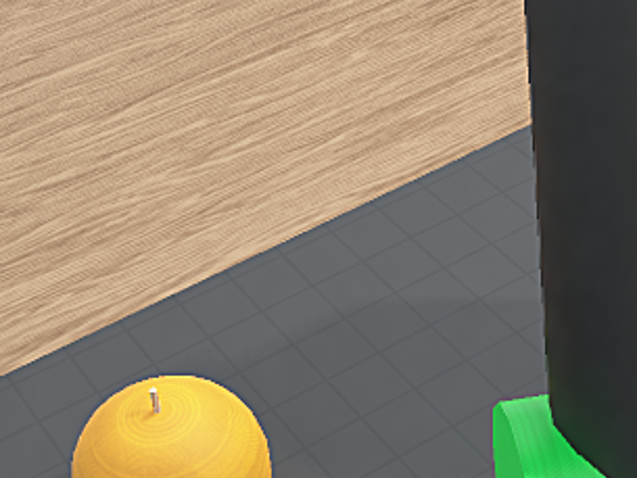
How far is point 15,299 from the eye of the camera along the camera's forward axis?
6.776ft

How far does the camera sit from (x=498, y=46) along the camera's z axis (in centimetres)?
241.8

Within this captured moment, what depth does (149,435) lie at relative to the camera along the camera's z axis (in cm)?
52.6

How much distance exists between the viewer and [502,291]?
25.86 inches

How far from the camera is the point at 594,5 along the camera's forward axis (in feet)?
1.15

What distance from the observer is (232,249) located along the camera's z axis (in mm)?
2101

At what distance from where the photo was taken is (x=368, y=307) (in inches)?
25.88

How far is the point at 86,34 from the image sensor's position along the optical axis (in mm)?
2557
